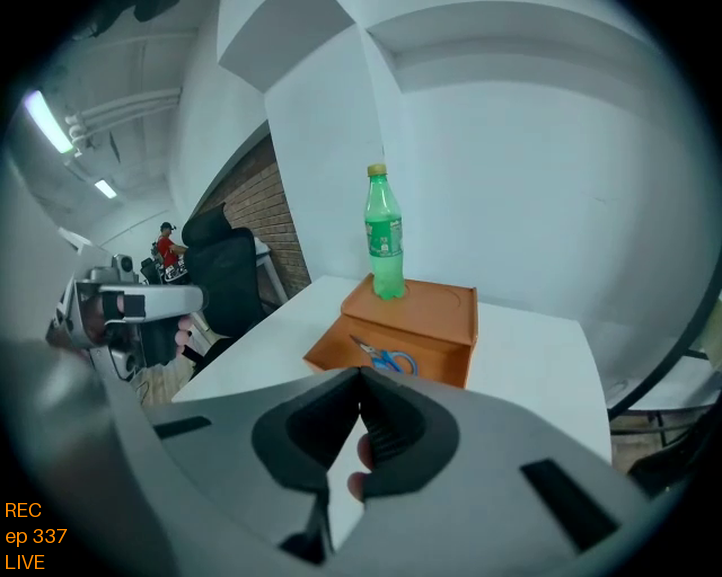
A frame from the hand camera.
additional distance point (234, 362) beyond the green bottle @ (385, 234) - 2.7 in.
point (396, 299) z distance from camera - 13.0 in.
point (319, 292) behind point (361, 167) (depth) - 7.0 in.
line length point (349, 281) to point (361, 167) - 13.5 in.
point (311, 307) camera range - 18.6 in.
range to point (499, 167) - 12.6 in.
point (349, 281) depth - 22.4 in.
